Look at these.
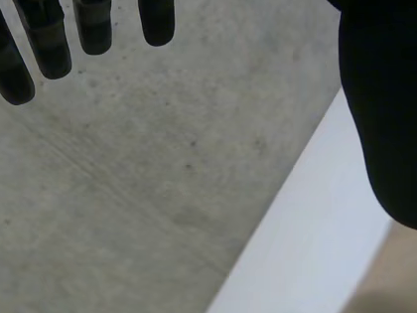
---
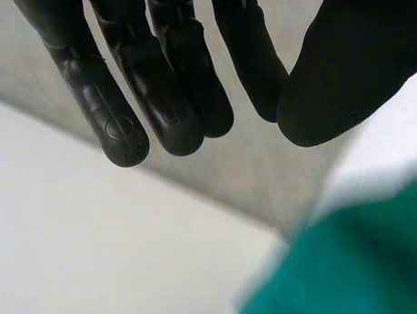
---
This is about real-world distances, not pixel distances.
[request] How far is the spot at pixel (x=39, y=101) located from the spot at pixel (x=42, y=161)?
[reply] Around 0.101 meters
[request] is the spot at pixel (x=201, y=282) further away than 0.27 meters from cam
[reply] Yes
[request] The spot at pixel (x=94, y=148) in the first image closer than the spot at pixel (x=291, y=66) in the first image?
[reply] Yes
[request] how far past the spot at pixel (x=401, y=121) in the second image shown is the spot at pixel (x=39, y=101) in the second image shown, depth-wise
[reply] Around 0.115 meters
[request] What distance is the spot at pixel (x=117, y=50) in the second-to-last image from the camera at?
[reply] Around 0.643 meters
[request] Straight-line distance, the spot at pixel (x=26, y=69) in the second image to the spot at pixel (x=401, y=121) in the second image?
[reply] Around 0.529 meters
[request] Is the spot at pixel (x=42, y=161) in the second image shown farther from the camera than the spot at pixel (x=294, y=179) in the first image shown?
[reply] No
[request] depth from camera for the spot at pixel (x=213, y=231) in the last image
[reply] Around 0.523 meters
